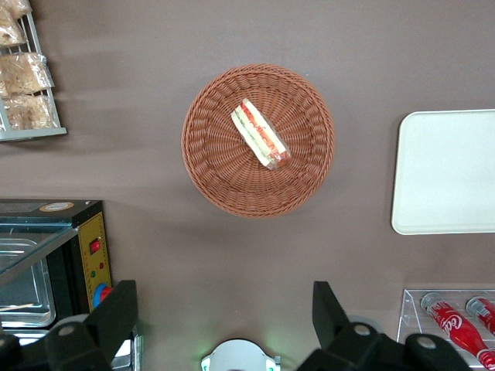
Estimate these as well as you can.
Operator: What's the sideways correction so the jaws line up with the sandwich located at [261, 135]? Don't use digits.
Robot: right thirty-four millimetres
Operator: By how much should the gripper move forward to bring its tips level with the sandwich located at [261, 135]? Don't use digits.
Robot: three hundred seventy-nine millimetres
